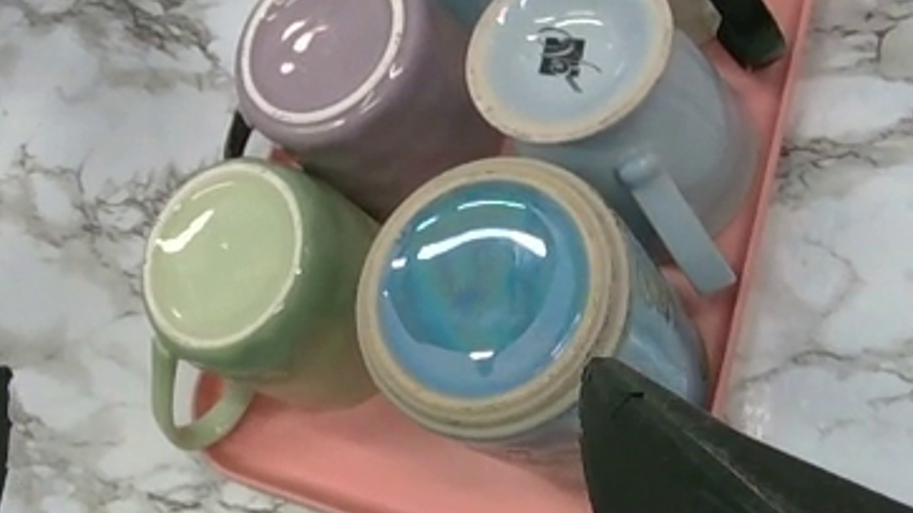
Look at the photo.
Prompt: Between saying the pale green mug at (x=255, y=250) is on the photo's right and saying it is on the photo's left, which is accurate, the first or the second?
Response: the second

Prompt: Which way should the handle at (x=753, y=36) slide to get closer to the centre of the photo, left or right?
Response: left

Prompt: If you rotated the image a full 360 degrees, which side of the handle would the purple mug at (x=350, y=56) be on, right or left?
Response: left

